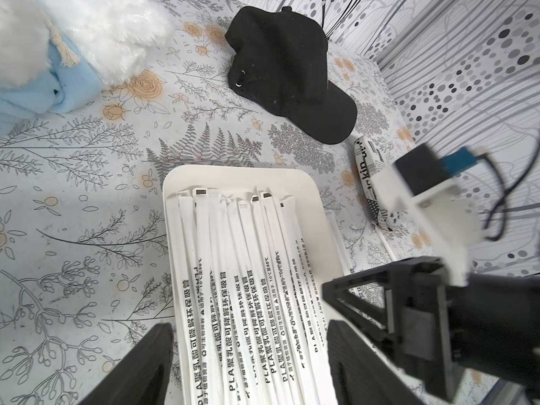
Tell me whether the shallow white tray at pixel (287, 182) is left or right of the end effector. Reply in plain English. From the hand's current position, the shallow white tray at pixel (287, 182) is to the right.
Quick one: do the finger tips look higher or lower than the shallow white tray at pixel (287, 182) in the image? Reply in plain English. In the image, the finger tips appear lower than the shallow white tray at pixel (287, 182).
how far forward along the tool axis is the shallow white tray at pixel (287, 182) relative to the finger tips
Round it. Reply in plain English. Along the gripper's pointing direction, the shallow white tray at pixel (287, 182) lies ahead of the fingertips by 21 centimetres.
